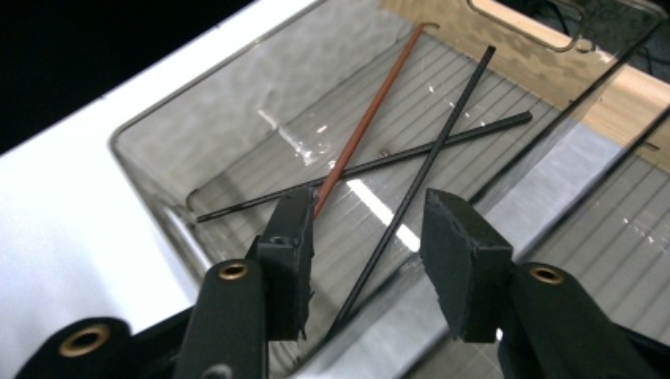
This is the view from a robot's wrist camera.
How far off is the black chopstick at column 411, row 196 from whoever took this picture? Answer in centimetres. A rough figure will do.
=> About 22 cm from the camera.
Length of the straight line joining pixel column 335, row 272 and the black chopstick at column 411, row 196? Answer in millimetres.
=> They're about 67 mm apart.
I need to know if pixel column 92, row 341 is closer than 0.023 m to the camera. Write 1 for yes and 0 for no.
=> 0
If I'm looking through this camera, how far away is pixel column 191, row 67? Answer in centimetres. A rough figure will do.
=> Its depth is about 31 cm.
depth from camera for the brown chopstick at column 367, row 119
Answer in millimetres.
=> Somewhere near 245 mm.
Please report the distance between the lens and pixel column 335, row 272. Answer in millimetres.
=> Pixel column 335, row 272 sits about 206 mm away.
